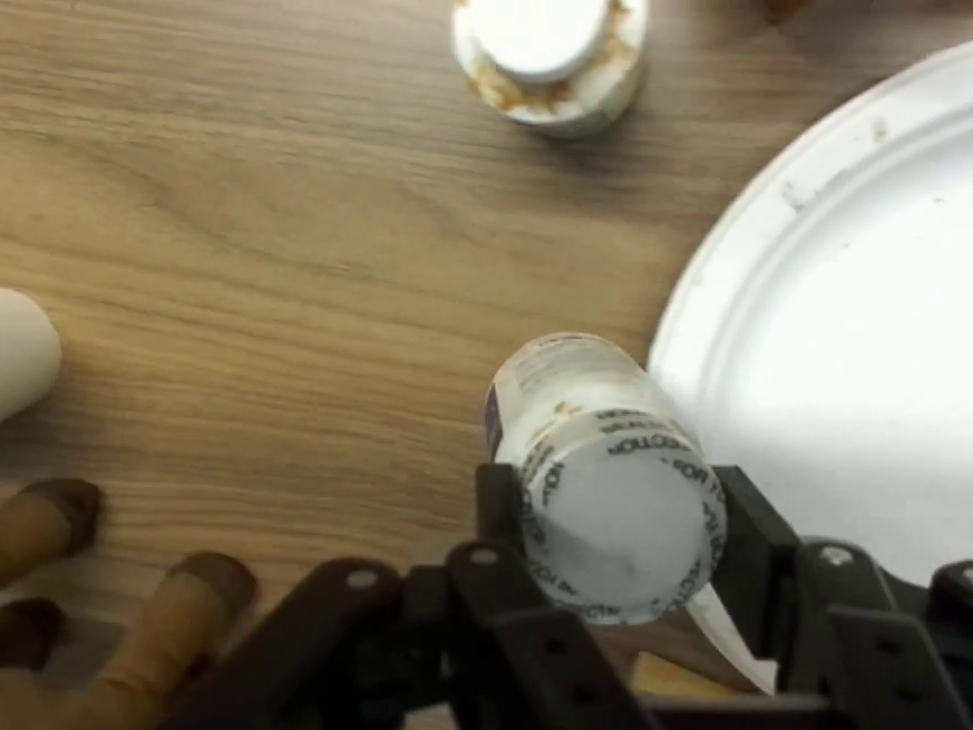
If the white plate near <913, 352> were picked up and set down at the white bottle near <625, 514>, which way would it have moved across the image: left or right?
Left

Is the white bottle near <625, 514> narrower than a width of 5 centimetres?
Yes

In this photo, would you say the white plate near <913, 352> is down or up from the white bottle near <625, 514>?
Up

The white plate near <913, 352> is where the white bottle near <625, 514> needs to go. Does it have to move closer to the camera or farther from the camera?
Farther

